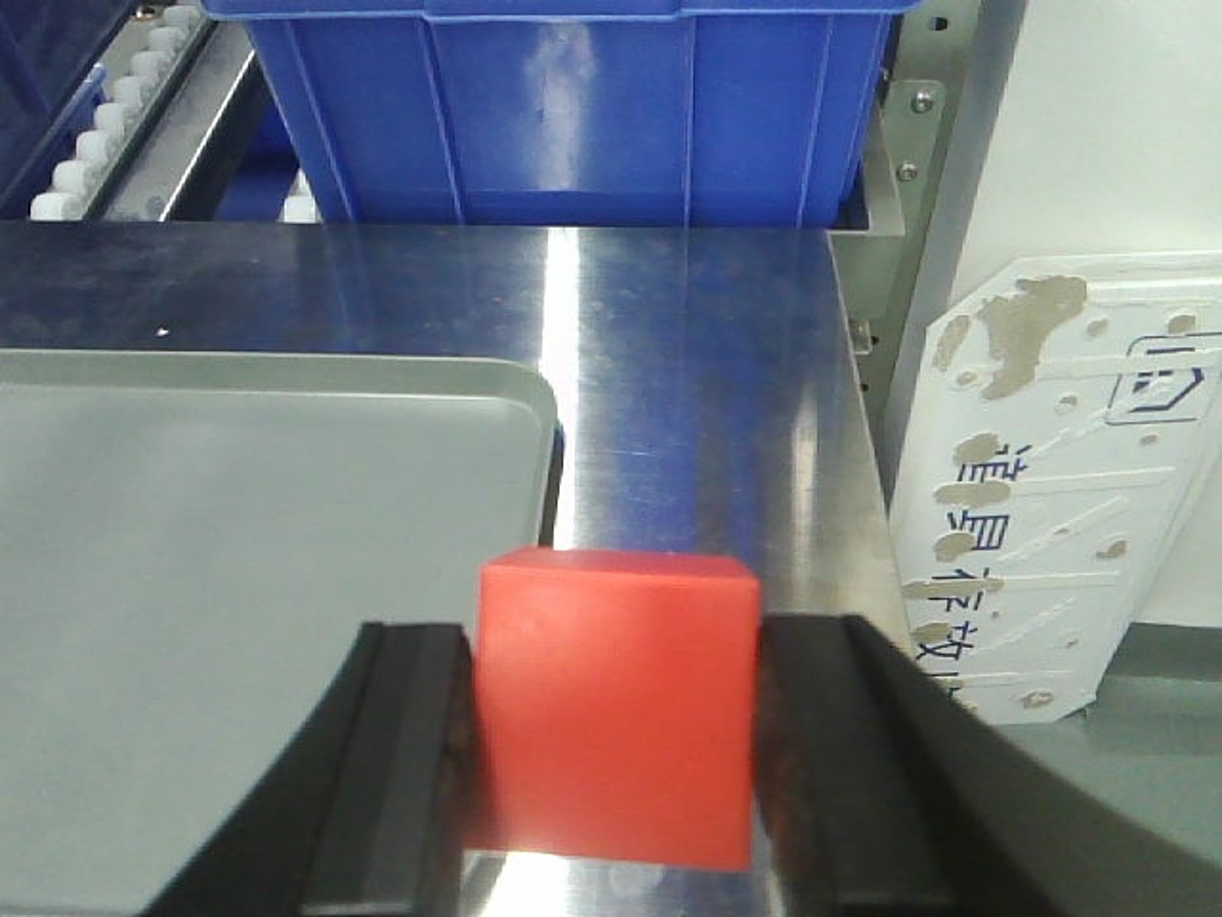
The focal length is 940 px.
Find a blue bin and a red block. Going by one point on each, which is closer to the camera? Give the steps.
Blue bin: at (583, 113), depth: about 51.7 cm
Red block: at (613, 654), depth: about 10.4 cm
Comparison: 10.4 < 51.7
Answer: red block
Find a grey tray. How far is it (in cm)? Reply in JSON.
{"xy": [214, 511], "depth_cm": 39.0}
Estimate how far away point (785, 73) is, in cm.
49.3
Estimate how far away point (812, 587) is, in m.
0.360
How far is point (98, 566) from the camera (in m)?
0.370
